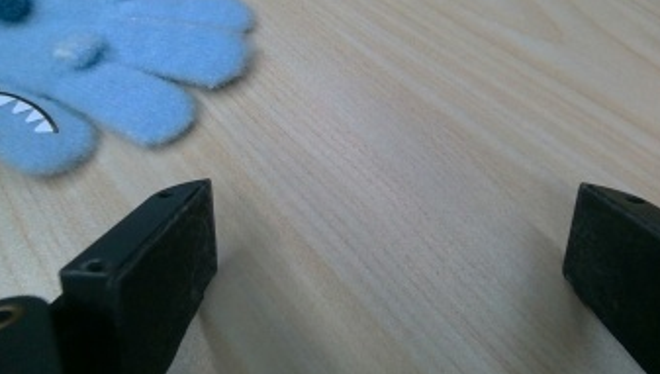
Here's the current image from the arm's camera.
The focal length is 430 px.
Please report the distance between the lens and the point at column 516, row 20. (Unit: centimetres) 13.8
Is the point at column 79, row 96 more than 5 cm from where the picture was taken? Yes.
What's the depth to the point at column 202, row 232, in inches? 3.2
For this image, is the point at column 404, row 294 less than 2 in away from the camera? No.
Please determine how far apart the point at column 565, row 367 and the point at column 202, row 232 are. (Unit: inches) 3.2
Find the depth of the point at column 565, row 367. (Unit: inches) 3.6
